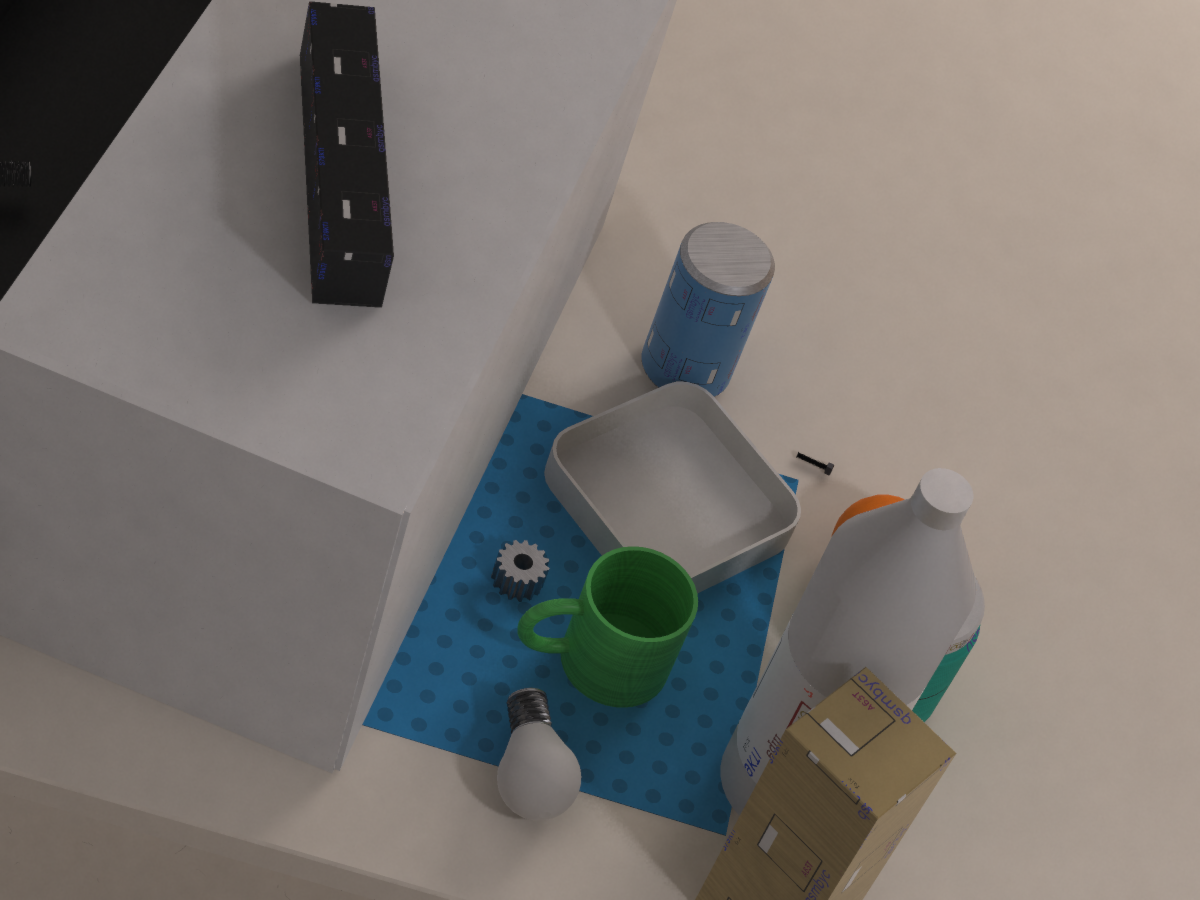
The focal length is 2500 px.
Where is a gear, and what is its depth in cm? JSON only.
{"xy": [520, 570], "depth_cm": 161.4}
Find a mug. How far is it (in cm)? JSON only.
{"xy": [633, 607], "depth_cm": 162.1}
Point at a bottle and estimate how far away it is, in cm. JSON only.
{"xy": [864, 618], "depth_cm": 138.0}
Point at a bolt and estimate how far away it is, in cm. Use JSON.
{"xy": [816, 463], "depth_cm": 174.6}
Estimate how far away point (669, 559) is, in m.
1.575
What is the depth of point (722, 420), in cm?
172.9
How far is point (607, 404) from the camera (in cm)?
174.4
